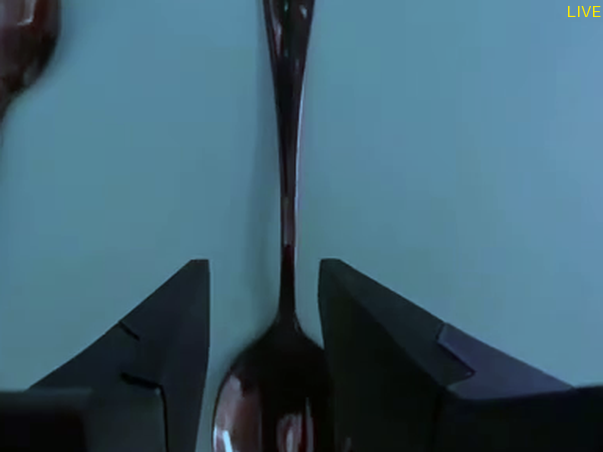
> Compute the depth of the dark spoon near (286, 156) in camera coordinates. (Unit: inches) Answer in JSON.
{"result_in": 6.3}
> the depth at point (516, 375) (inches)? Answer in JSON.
{"result_in": 2.7}
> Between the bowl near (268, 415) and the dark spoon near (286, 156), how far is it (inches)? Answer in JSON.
{"result_in": 3.0}
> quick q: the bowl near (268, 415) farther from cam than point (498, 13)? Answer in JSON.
{"result": false}
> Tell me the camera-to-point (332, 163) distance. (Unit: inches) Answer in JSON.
{"result_in": 6.4}
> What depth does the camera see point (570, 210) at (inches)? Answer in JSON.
{"result_in": 6.6}
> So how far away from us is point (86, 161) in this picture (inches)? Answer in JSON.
{"result_in": 6.0}
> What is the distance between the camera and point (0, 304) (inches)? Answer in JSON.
{"result_in": 5.6}
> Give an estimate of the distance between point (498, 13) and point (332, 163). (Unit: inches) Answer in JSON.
{"result_in": 3.0}
